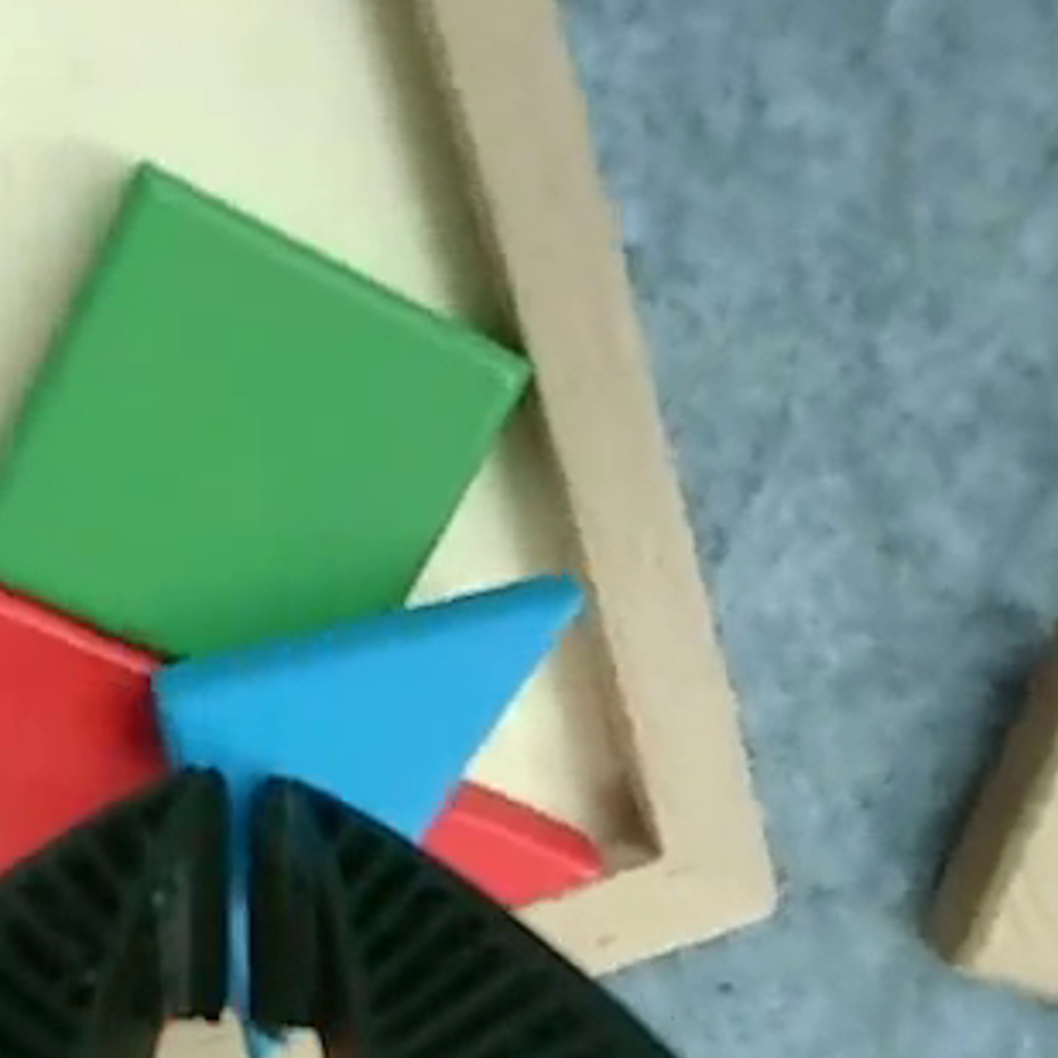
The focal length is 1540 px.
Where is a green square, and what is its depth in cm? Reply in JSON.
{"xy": [255, 433], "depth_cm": 12.2}
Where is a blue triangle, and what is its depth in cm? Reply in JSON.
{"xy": [374, 713], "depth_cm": 12.1}
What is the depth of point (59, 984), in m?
0.10
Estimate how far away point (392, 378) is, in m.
0.12
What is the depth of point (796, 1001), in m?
0.15
